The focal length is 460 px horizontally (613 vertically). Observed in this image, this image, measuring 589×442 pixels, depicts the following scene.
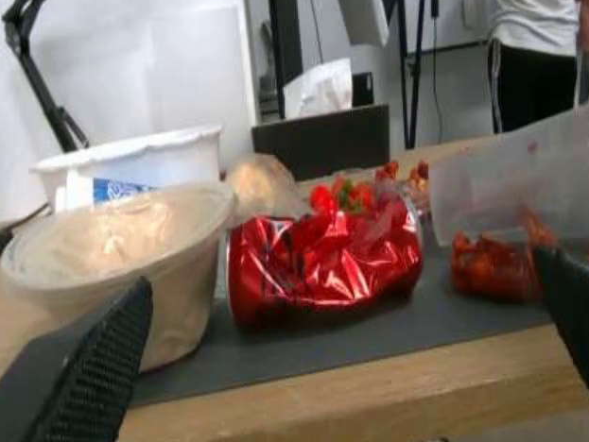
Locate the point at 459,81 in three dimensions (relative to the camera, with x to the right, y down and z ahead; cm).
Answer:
(106.5, -67.2, 296.7)

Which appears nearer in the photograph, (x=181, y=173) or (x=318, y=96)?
(x=181, y=173)

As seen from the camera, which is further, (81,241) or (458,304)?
(81,241)

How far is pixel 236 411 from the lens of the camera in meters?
0.238

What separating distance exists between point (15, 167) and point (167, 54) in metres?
0.313

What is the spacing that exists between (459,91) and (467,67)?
0.386 feet

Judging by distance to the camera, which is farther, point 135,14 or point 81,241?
point 135,14

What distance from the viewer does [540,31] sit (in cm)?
198.3

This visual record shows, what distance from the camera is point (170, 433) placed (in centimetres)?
23.1

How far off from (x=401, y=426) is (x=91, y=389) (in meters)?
0.176

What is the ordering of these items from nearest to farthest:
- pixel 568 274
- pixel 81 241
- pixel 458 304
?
pixel 568 274, pixel 458 304, pixel 81 241

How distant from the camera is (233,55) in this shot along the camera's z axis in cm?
80.2

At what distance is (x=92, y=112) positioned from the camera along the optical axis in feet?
2.674

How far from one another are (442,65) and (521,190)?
279.5cm

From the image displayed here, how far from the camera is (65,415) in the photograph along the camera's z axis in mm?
80

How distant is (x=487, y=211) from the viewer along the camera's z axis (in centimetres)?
35.6

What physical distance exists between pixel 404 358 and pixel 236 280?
11.0 cm

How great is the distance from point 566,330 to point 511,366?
140mm

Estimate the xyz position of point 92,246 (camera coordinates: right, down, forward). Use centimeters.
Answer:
(-15.6, 1.5, 35.9)

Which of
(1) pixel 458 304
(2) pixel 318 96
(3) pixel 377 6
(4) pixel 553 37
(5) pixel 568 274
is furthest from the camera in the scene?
(4) pixel 553 37

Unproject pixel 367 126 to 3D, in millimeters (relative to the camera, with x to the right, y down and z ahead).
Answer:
(120, -115, 750)

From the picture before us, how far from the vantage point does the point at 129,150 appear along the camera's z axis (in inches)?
17.93

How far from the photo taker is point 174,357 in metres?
0.282
